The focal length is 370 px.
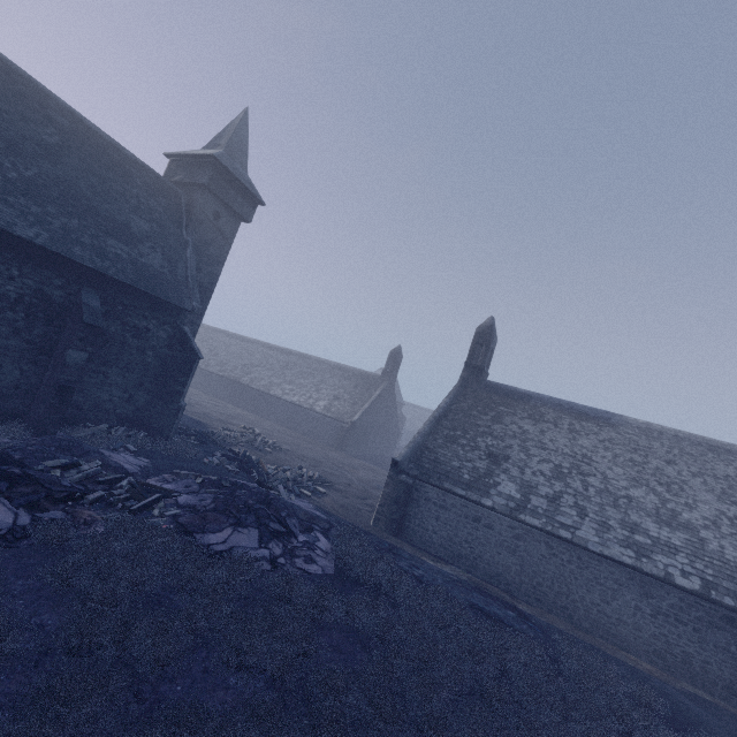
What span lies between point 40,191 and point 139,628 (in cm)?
1595

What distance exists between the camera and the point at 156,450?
17.5 m

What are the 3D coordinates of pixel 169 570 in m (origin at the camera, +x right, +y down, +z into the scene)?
(-4.30, 4.37, 7.97)

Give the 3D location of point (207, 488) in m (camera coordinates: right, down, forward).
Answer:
(-5.95, 4.46, 13.66)

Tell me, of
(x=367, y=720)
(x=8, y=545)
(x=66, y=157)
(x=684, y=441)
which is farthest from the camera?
(x=684, y=441)

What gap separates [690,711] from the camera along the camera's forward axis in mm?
10477

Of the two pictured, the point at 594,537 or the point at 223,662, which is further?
the point at 594,537

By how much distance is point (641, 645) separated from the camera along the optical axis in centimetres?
1275

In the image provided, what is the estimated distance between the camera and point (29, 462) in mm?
10305

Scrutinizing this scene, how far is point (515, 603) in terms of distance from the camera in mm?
13828

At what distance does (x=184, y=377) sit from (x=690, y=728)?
21.8m

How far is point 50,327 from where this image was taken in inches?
563

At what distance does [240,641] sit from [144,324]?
15.1 metres

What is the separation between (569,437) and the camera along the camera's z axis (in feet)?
61.3

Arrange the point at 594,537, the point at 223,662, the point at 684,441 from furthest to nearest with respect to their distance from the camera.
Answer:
the point at 684,441, the point at 594,537, the point at 223,662

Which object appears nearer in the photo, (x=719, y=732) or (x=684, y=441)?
(x=719, y=732)

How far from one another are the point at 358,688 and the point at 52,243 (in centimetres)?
1688

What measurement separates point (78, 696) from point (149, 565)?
3.58 metres

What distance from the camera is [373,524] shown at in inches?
680

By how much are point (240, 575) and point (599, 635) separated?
13.0m

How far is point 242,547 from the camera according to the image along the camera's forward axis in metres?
10.2

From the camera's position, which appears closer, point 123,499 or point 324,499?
point 123,499

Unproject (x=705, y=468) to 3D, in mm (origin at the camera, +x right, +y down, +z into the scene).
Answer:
(15339, 4536, 16781)
